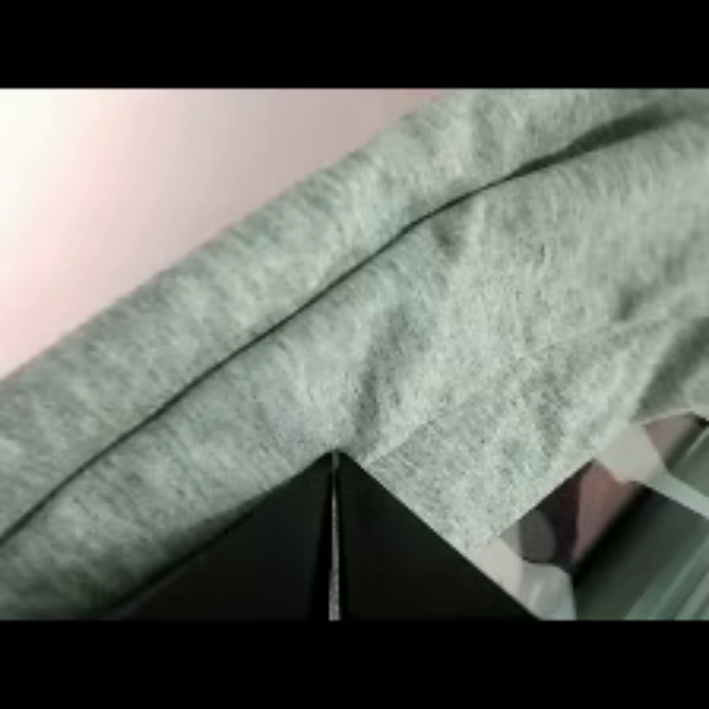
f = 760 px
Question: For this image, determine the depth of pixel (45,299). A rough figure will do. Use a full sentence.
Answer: From the look of it, pixel (45,299) is 104 millimeters from the camera.

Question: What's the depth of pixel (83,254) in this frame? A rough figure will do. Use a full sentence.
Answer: The picture puts pixel (83,254) at a depth of 105 millimeters.

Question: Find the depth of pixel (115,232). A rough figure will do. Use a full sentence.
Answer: Pixel (115,232) is at a depth of 107 millimeters.

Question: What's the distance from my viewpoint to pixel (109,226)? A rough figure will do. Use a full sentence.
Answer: The distance from the camera to pixel (109,226) is 106 millimeters.

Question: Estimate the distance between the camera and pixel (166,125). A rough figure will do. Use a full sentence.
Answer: Pixel (166,125) is at a depth of 106 millimeters.

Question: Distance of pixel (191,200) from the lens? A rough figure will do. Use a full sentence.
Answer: The camera depth at pixel (191,200) is 112 millimeters.

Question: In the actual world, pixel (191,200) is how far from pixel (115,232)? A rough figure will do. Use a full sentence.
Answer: The estimated distance from pixel (115,232) to pixel (191,200) is 12 millimeters.

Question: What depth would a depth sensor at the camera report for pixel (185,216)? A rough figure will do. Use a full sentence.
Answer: The camera depth at pixel (185,216) is 113 millimeters.

